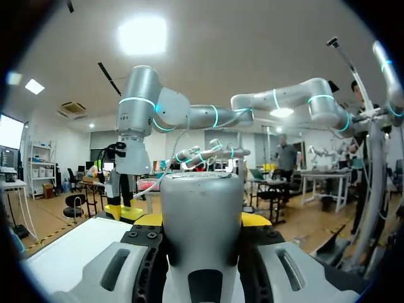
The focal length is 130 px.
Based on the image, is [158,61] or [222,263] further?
[158,61]

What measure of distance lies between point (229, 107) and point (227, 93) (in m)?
0.741

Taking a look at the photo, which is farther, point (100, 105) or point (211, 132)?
point (211, 132)

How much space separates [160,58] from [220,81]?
50.25 inches

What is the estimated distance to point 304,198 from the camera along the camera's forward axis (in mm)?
2686

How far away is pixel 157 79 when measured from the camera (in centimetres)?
30.2

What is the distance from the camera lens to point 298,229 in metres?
1.427

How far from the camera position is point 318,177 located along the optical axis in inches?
89.70

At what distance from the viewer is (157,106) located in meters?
0.319

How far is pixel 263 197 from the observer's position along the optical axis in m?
2.189

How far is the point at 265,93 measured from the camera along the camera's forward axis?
502mm

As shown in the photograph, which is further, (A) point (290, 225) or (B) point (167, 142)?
(B) point (167, 142)

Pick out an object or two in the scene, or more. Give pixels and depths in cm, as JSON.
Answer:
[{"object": "probe", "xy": [202, 227], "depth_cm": 6.4}]

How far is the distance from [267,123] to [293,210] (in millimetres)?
3238

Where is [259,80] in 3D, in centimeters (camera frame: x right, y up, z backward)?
(109.4, 151.7, -220.7)

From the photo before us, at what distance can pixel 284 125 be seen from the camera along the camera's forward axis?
4430mm

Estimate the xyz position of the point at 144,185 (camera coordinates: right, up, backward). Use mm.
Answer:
(-605, -293, -1227)

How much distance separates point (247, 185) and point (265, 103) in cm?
351.3
